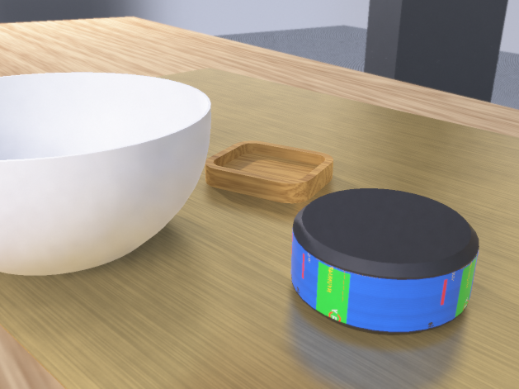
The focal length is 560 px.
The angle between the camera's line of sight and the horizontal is 24 deg.
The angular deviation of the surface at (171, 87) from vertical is 1 deg.
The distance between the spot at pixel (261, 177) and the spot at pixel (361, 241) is 133 mm.
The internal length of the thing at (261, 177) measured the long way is 67 mm.
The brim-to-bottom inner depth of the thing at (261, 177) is 8 mm.
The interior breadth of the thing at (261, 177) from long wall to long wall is 55 mm.
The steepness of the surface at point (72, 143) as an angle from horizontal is 61 deg.
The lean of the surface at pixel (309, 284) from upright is 0 deg.
